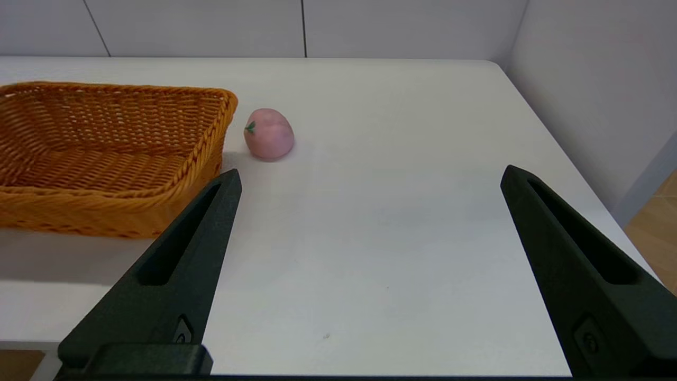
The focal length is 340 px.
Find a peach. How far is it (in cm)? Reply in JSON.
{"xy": [269, 135], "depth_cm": 40.2}
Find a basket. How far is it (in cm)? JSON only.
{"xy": [201, 159], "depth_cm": 31.5}
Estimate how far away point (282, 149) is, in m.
0.417
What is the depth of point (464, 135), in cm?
45.8
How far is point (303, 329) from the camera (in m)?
0.260
